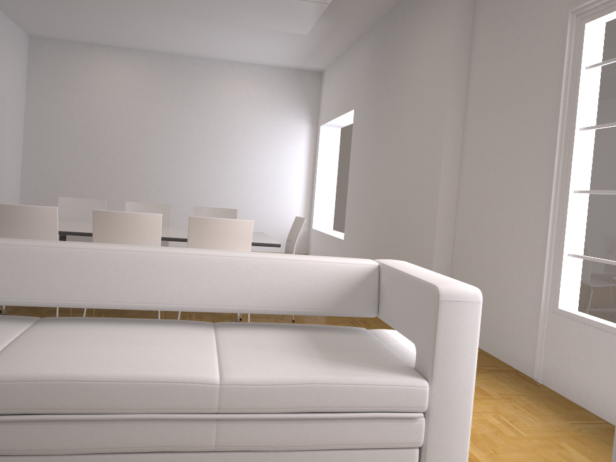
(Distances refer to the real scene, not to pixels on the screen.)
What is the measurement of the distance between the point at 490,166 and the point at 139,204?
3.58 meters

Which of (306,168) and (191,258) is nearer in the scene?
(191,258)

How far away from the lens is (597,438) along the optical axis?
2.91 meters

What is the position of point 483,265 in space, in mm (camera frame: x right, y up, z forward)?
(1451, -283, 4613)

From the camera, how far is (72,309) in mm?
4871

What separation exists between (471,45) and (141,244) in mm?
3387

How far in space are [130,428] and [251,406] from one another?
1.29 feet

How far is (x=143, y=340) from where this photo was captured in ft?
7.20

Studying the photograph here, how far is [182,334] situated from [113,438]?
577mm

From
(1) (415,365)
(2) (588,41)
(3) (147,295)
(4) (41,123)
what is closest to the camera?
(1) (415,365)

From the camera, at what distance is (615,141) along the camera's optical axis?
10.8 ft

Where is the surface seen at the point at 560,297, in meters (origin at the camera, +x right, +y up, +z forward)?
(1.65, -0.43, 3.65)

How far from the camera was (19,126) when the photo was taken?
372 inches

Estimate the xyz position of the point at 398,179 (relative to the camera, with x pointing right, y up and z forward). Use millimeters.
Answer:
(1005, 571, 6182)

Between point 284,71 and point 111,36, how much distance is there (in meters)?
3.09

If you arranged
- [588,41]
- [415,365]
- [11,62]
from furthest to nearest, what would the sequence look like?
[11,62] → [588,41] → [415,365]

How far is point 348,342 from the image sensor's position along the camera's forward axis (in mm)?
2426

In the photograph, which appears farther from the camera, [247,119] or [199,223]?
[247,119]

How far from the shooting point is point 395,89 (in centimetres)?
646

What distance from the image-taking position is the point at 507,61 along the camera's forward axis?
443cm

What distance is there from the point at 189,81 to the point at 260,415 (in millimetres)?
9135

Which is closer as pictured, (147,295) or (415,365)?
(415,365)

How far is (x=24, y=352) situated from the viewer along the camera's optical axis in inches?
76.9
